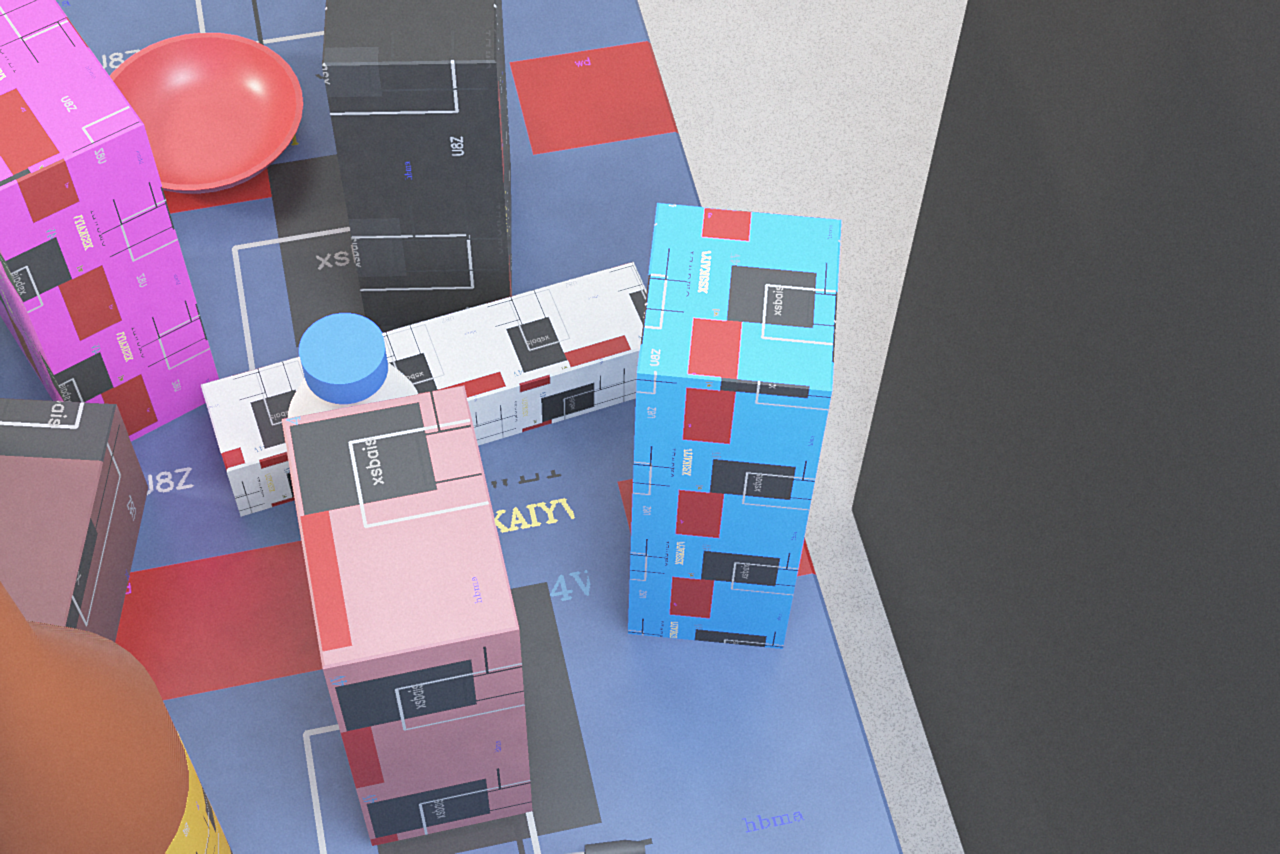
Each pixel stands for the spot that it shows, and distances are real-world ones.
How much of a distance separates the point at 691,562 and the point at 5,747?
287 millimetres

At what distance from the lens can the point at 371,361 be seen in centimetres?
67.2

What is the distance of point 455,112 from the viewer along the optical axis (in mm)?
736

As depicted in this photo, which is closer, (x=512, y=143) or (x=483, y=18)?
(x=483, y=18)

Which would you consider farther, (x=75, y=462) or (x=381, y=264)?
(x=381, y=264)

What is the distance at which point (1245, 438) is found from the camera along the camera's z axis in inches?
34.53

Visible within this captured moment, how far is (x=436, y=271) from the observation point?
820mm

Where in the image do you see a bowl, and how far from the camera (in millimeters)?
(211, 108), 913 millimeters

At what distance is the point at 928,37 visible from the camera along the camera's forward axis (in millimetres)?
1938

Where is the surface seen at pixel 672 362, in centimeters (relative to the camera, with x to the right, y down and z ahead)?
(1.0, -2.1, 61.7)

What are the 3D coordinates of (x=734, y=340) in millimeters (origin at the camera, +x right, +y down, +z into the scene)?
(30, -28, 622)

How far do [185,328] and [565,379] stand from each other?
15.6cm

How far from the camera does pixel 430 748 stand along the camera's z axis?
662 mm

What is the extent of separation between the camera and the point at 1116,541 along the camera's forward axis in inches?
41.57

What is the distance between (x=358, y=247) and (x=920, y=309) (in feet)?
2.04

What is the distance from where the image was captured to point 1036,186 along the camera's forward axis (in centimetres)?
107.9

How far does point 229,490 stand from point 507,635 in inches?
9.63

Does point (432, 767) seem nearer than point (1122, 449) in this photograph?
Yes
